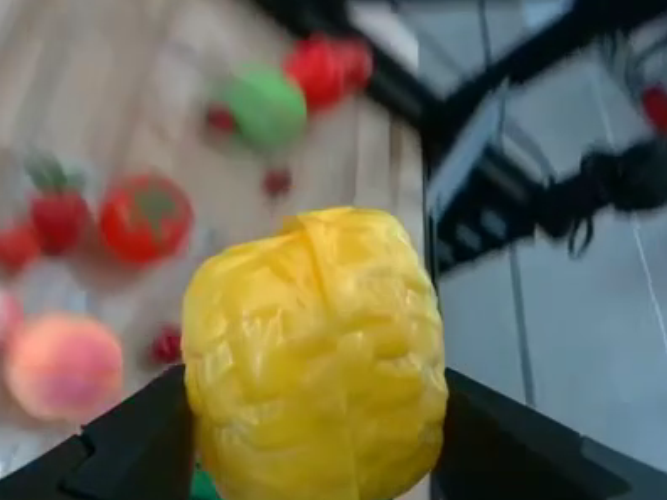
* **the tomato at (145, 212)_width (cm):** 5.2
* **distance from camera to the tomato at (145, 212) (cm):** 29.9
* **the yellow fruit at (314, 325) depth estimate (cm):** 8.2
